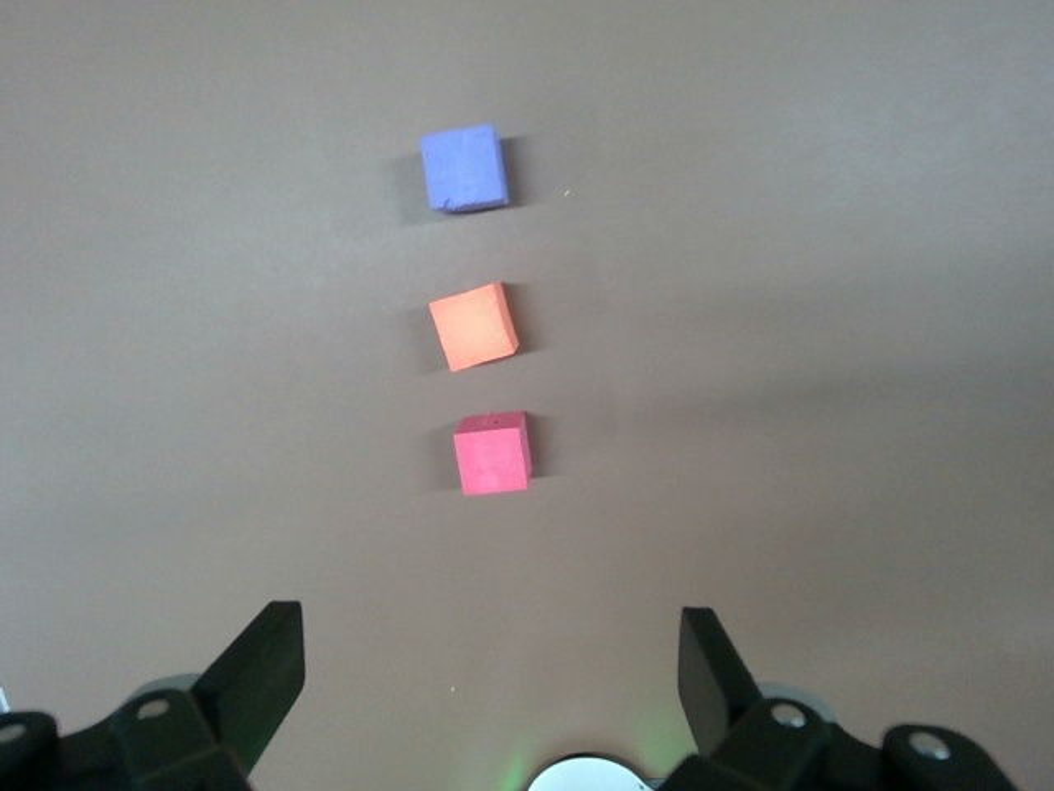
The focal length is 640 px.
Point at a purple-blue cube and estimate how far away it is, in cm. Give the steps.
Location: (463, 157)
Opposite edges: (457, 129), (470, 210)
Apparent span = sqrt((470 - 457)^2 + (210 - 129)^2) = 82 px
Actual span: about 6.4 cm
Depth = focal length * actual span / apparent span = 640 * 6.4 / 82 = 50.0 cm
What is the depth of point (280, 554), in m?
0.670
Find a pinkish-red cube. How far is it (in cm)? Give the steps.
Location: (491, 449)
Opposite edges: (456, 457), (528, 449)
Apparent span = sqrt((528 - 456)^2 + (457 - 449)^2) = 72 px
Actual span: about 6.6 cm
Depth = focal length * actual span / apparent span = 640 * 6.6 / 72 = 58.7 cm
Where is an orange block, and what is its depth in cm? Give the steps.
Location: (473, 322)
Opposite edges: (464, 291), (485, 361)
Apparent span = sqrt((485 - 464)^2 + (361 - 291)^2) = 73 px
Actual span: about 6.1 cm
Depth = focal length * actual span / apparent span = 640 * 6.1 / 73 = 53.5 cm
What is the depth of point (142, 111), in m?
0.577
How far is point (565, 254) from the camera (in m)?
0.587
